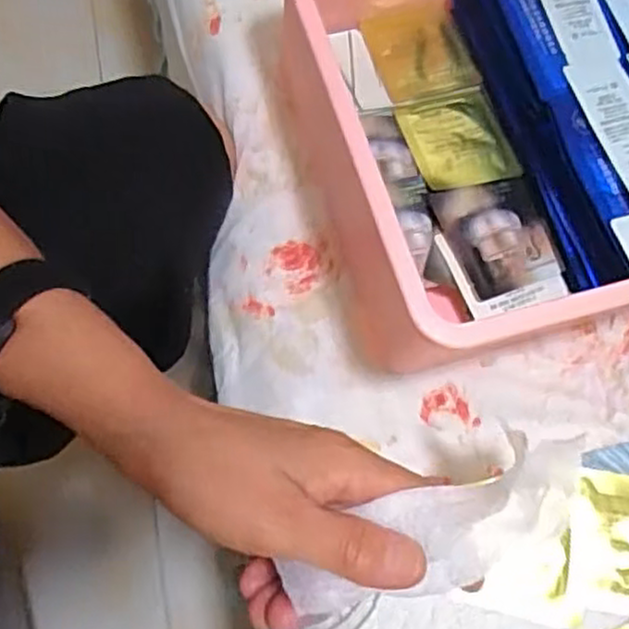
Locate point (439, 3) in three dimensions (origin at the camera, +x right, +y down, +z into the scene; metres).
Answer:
(0.080, -0.199, 0.439)

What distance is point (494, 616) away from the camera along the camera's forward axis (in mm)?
378

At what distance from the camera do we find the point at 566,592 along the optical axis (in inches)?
15.09

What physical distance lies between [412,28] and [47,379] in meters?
0.306

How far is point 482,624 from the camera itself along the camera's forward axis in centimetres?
37.7

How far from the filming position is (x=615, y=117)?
0.386 meters

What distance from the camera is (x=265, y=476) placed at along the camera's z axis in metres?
0.289

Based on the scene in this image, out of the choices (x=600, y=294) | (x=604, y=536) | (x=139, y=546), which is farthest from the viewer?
(x=139, y=546)

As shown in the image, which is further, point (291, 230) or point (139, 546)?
point (139, 546)

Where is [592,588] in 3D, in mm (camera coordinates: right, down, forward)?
(136, 131, 385)

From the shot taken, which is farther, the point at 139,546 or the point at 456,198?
the point at 139,546

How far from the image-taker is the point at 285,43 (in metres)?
0.440

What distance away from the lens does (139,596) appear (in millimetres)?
796

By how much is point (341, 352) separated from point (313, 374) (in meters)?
0.019

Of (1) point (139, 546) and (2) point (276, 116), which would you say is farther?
(1) point (139, 546)

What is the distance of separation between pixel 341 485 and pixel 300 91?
240 mm

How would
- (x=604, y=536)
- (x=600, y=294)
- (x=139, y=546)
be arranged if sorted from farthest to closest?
(x=139, y=546) → (x=604, y=536) → (x=600, y=294)

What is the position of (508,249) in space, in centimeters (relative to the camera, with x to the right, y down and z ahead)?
(10.7, -3.8, 40.5)

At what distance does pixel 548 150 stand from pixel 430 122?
73mm

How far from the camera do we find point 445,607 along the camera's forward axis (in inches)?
14.85

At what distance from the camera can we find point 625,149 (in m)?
0.380

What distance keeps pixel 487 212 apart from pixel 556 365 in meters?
0.091
